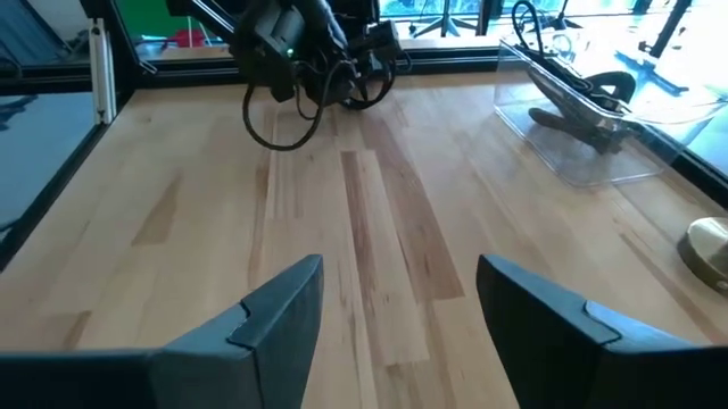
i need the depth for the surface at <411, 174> 44.2 cm.
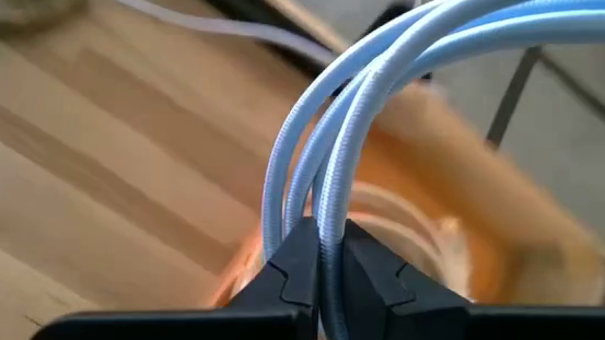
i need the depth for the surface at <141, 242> 19.9 cm.
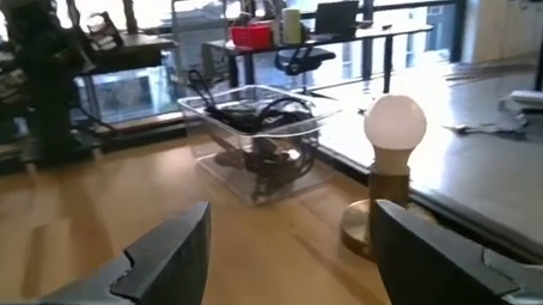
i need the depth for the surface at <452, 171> 247.5 cm.
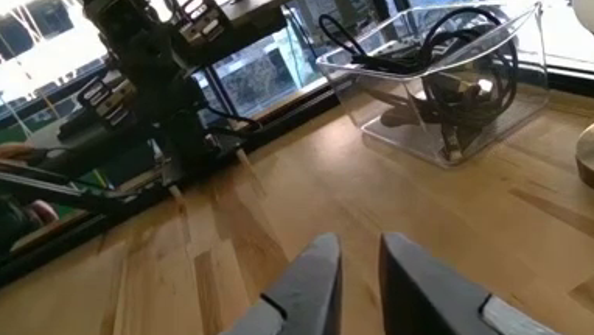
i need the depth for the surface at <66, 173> 105.4 cm.
